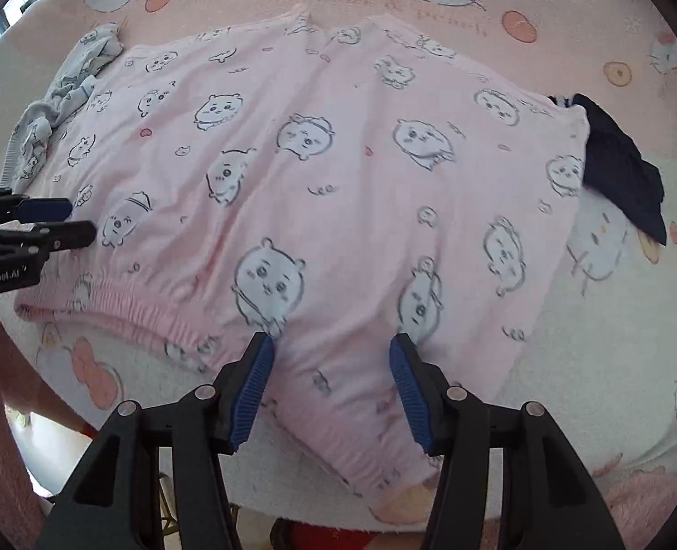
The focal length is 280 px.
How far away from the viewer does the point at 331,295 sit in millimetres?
121

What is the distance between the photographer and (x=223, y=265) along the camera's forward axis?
123 millimetres

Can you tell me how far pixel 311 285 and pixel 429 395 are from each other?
0.068m

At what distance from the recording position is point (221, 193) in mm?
131

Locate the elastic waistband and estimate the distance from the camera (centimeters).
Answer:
[141, 323], 11.8 centimeters

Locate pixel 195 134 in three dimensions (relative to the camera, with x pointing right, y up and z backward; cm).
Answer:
(-9.0, 8.9, -14.4)

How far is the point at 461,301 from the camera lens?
12.1 centimetres

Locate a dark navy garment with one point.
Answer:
(621, 169)

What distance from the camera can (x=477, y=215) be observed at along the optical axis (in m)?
0.133

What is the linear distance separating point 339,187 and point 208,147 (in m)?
0.083

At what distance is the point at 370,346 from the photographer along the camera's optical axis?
0.383ft

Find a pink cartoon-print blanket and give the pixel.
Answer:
[603,336]

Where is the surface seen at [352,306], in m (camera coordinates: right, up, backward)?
(0.006, -0.014, -0.120)

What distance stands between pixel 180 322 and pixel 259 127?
0.116 meters

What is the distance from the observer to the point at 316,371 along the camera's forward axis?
0.114 meters

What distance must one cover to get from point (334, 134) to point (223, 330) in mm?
118

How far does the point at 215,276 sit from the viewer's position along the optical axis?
122 millimetres
